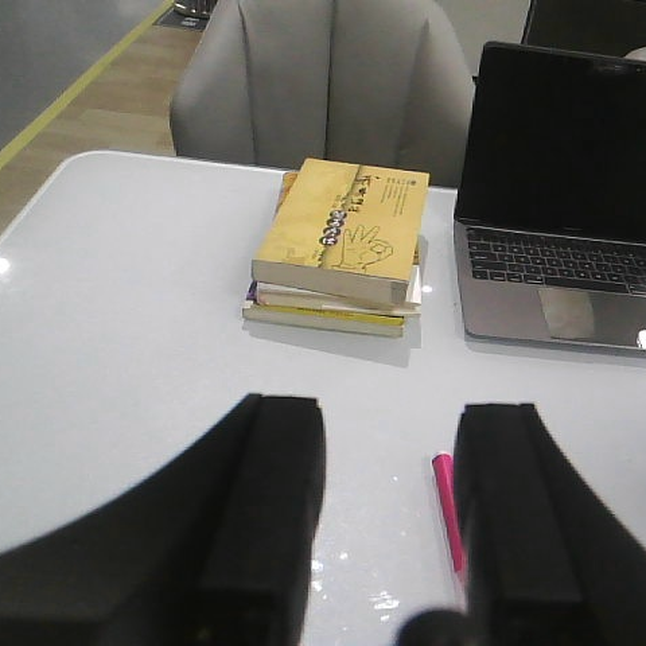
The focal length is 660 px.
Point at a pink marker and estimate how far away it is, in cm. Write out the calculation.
Location: (443, 463)
Opposite edges: (441, 452), (455, 571)
Apparent span = √((455 − 441)² + (571 − 452)²) = 120 px
Physical span ≈ 8.8 cm
Distance from the camera = focal length × physical span ÷ apparent span = 660 × 8.8 ÷ 120 = 48.4 cm
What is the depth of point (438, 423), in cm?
55.6
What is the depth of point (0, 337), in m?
0.57
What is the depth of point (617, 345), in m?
0.65
